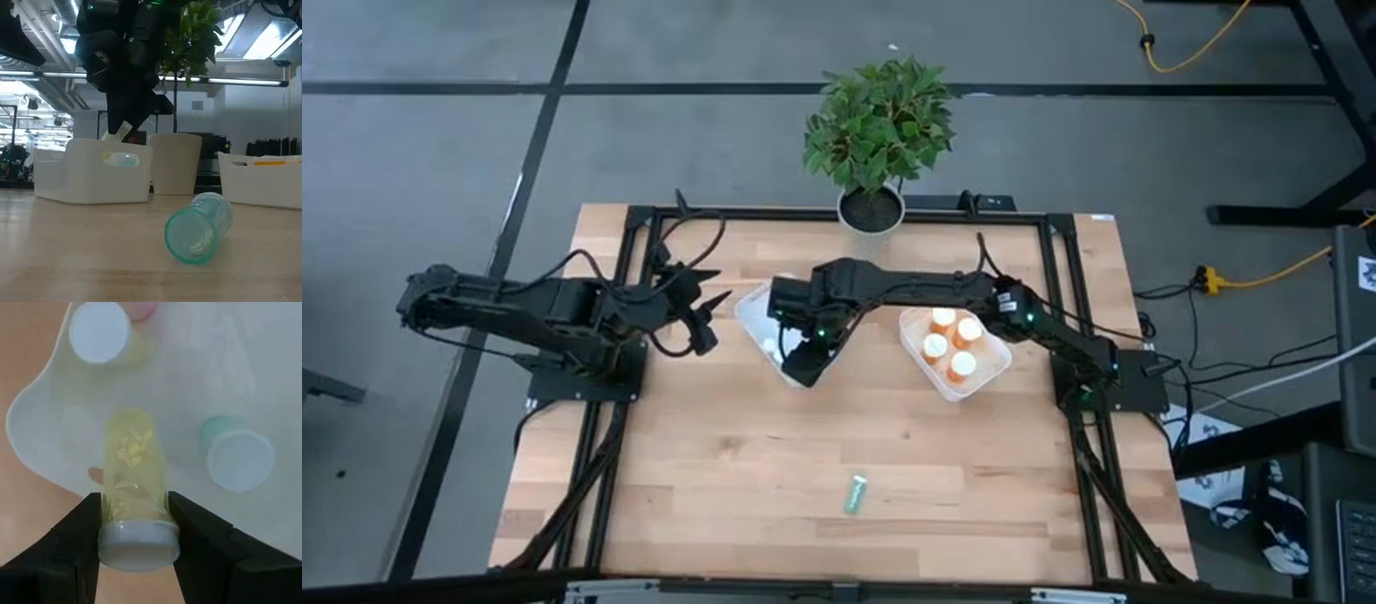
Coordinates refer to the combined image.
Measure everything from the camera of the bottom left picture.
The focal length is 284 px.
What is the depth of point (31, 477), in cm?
22.0
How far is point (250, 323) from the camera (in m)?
0.160
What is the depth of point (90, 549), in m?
0.071
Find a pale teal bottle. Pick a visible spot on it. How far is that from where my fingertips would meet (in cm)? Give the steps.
Where the fingertips would meet: pixel (138, 507), depth: about 10.9 cm
Pale teal bottle: pixel (235, 459), depth: about 12.0 cm
Ahead = object depth - fingertip depth = 12.0 - 10.9 = 1.1 cm
Right of the fingertips: about 4.3 cm
Down from the fingertips: about -1.9 cm
Total distance = sqrt(ahead^2 + right^2 + down^2) = sqrt(1.1^2 + 4.3^2 + (-1.9)^2) = 4.8 cm
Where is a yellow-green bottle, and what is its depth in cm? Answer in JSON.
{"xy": [135, 467], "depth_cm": 10.8}
